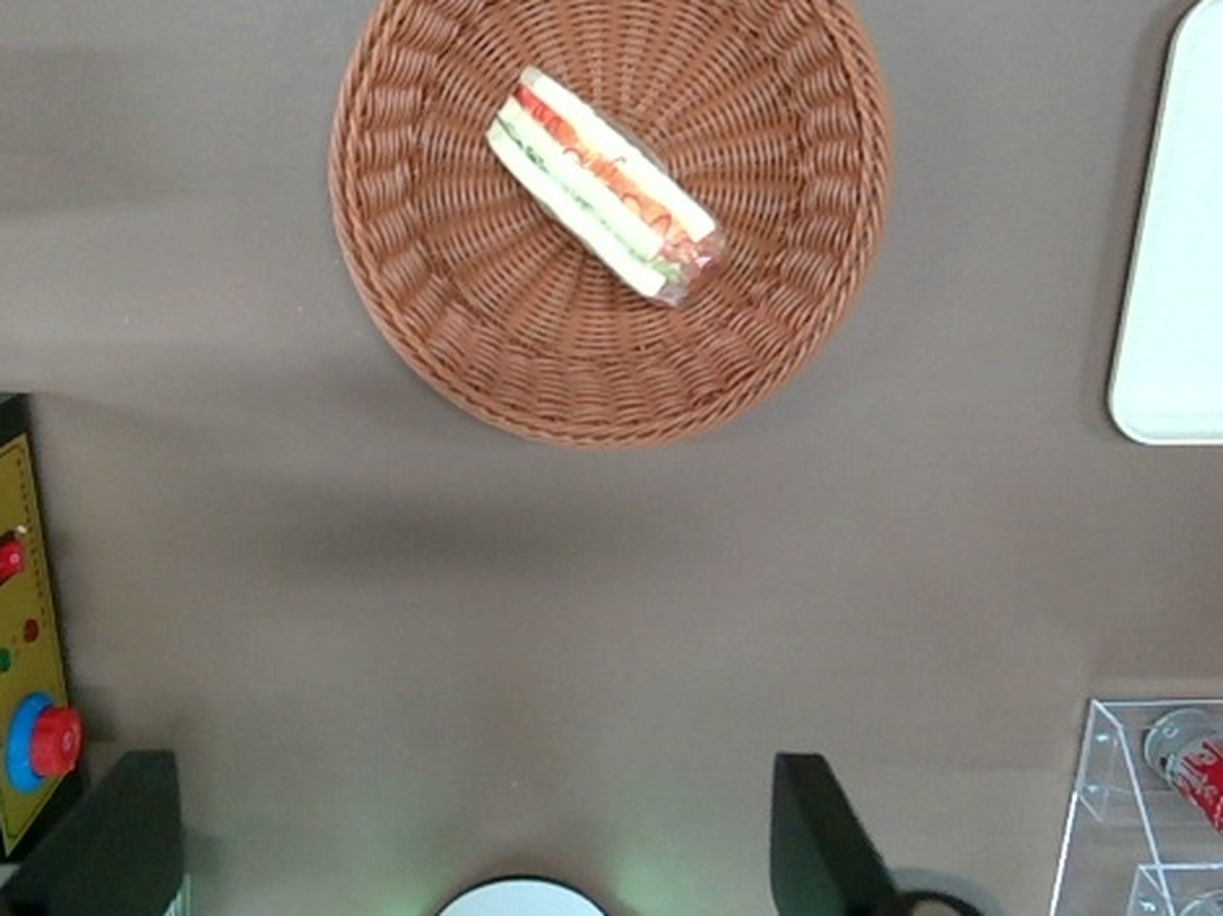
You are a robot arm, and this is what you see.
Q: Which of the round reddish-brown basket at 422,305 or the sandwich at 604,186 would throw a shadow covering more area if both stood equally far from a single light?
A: The round reddish-brown basket.
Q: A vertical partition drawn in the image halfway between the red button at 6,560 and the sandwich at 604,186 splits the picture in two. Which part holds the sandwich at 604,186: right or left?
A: Right.
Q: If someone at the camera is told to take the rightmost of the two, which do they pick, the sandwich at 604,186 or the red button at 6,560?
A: The sandwich.
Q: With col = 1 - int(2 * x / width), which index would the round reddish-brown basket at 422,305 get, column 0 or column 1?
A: Column 1.
